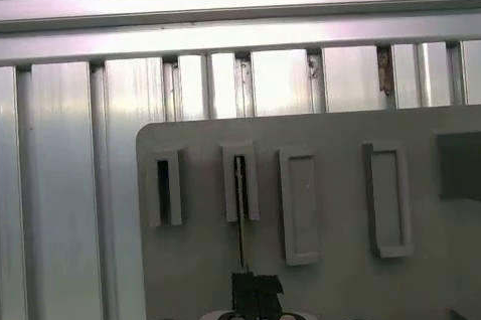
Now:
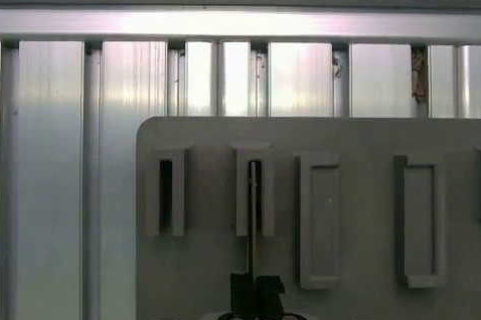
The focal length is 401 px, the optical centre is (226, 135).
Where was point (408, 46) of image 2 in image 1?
[373, 47]
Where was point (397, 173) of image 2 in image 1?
[366, 159]
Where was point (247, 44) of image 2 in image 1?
[232, 55]
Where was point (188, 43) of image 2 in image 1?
[180, 57]
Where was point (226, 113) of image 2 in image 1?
[217, 116]
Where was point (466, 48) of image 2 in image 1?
[425, 45]
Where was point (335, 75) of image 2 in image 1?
[312, 77]
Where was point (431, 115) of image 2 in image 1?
[397, 106]
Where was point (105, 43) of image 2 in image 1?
[106, 62]
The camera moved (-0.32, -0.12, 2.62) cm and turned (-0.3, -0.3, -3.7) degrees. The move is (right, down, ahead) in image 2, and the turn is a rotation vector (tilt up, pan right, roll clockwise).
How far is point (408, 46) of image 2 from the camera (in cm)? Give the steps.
Match in image 1: (373, 47)
Lens distortion: small
Corrected for the turn = (373, 47) rotated by (0.3, 0.3, 3.7) degrees = (381, 54)
Parallax in x = 381 - 408 = -27 px
Pixels from centre = 381 - 226 = 155 px
Depth = (focal length * move right - pixels from centre * move ahead) / parallax = (401 * (-0.32) - 155 * 2.62) / (-27) = (-128.32 - 406.1) / (-27) = -534.42 / (-27) = 19.8 cm
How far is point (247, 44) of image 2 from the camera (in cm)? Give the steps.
Match in image 1: (232, 55)
Lens distortion: small
Corrected for the turn = (232, 55) rotated by (0.3, 0.3, 3.7) degrees = (239, 53)
Parallax in y = 53 - 44 = 9 px, too small to triangulate
Estimated depth ≈ 19.4 cm
